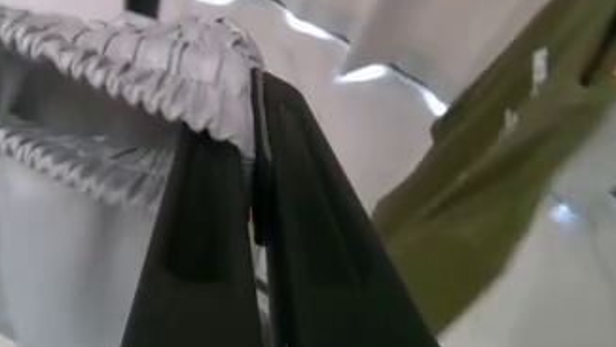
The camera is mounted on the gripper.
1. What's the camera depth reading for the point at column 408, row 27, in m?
1.37
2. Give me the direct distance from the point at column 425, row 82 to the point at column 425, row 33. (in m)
0.15
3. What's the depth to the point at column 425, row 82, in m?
1.47
